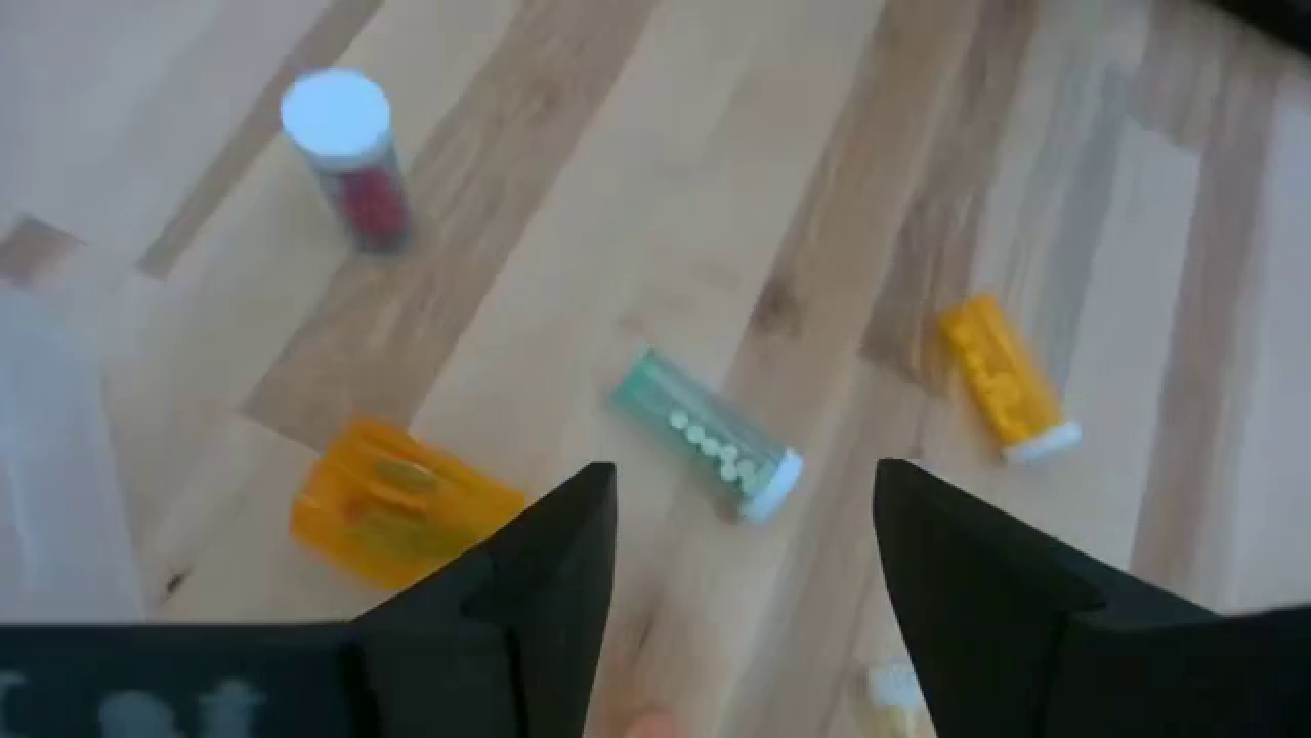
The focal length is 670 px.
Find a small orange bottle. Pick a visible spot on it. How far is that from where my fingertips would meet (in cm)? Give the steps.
Where the fingertips would meet: pixel (732, 486), depth ≈ 10.9 cm
Small orange bottle: pixel (398, 505), depth ≈ 19.0 cm
Ahead = object depth - fingertip depth = 19.0 - 10.9 = 8.1 cm
Right of the fingertips ≈ -8.7 cm
Down from the fingertips ≈ 1.9 cm
Distance = sqrt(ahead^2 + right^2 + down^2) = sqrt(8.1^2 + (-8.7)^2 + 1.9^2) = 12.0 cm
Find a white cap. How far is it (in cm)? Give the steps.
Pixel: (334, 101)
Edges: (335, 68), (335, 171)
Size in pixels = 171 - 68 = 103 px
Physical size ≈ 2.8 cm
Distance = focal length * physical size / size in pixels = 670 * 2.8 / 103 = 18.2 cm
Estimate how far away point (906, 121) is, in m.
0.296
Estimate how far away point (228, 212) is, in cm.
22.1
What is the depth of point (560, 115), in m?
0.259
